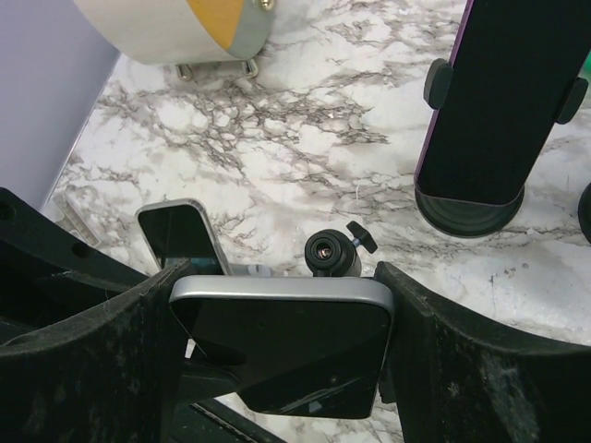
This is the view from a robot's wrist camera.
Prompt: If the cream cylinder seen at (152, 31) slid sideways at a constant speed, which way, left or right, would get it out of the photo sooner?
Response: left

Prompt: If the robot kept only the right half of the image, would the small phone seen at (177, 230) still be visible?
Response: no

